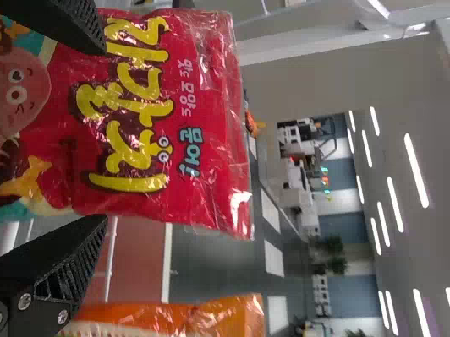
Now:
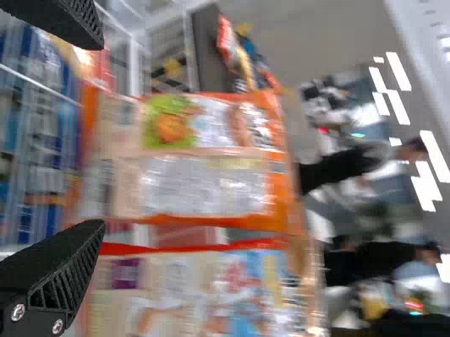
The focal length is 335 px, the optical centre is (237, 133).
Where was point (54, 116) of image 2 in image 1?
out of view
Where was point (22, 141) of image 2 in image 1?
out of view
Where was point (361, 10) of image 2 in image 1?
[357, 59]
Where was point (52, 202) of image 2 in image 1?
out of view
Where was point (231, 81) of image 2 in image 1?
hidden
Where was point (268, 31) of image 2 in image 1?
[256, 62]
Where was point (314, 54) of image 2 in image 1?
[300, 93]
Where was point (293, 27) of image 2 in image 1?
[284, 63]
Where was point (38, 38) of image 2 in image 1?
out of view
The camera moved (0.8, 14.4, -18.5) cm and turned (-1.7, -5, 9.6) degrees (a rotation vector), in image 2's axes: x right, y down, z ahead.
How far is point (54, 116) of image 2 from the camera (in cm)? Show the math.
In image 1: out of view, so can't triangulate
Estimated depth ~ 38.4 cm
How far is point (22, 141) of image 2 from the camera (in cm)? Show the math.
In image 1: out of view, so can't triangulate
Estimated depth ~ 36.8 cm
